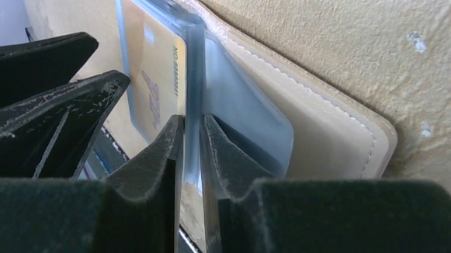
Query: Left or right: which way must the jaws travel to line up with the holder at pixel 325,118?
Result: Right.
